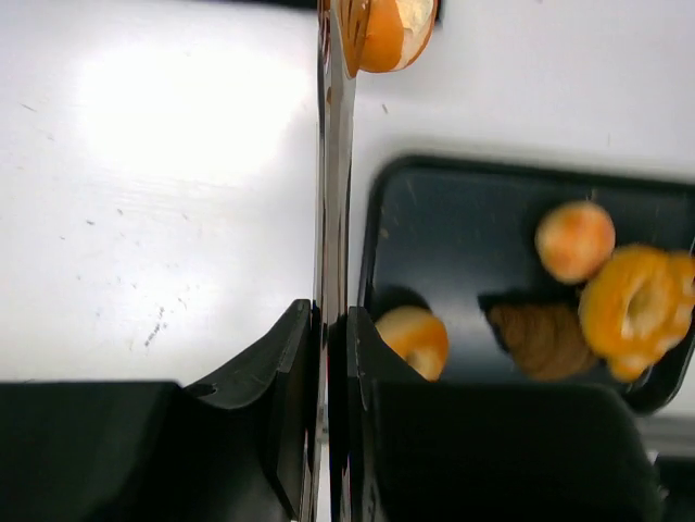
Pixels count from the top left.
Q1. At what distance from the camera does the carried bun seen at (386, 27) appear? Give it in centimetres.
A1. ~18.3 centimetres

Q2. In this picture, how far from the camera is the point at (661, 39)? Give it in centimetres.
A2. ~34.7 centimetres

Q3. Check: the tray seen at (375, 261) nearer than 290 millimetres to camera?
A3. no

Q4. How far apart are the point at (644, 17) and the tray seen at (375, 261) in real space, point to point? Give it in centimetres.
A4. ~29.3 centimetres

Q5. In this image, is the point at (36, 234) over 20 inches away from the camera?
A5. no

